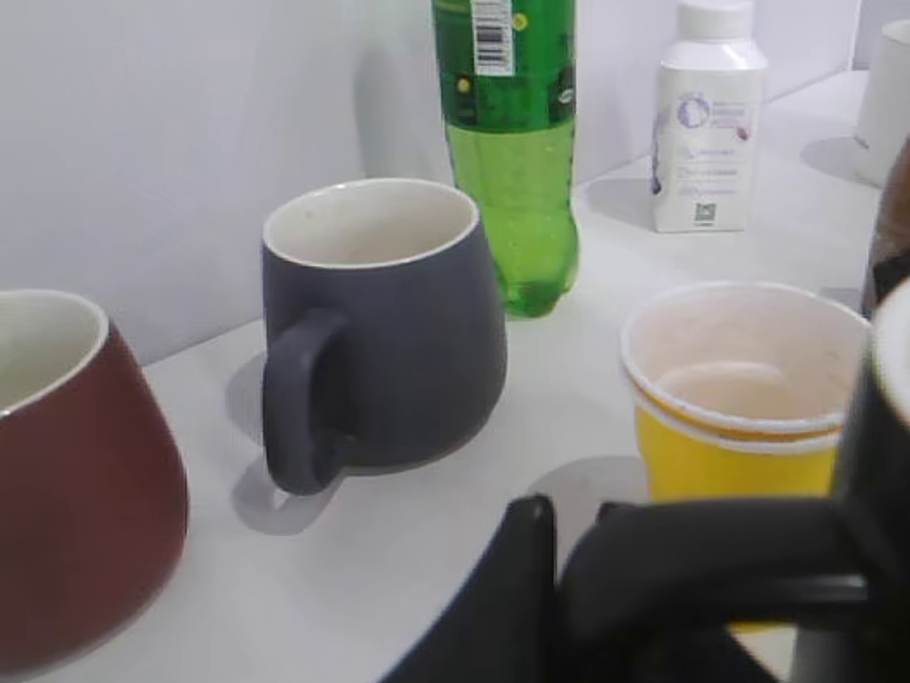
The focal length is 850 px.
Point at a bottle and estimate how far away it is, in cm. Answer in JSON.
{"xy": [506, 0], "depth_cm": 34.4}
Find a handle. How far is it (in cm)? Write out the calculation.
Pixel: (305, 453)
Edge pixels: (305, 315), (305, 493)
Size in pixels = 493 - 315 = 178 px
Actual size ≈ 5.8 cm
Distance = focal length × actual size / size in pixels = 850 × 5.8 / 178 = 27.7 cm
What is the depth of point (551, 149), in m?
0.38
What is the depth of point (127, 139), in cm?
35.8
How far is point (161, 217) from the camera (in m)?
0.38
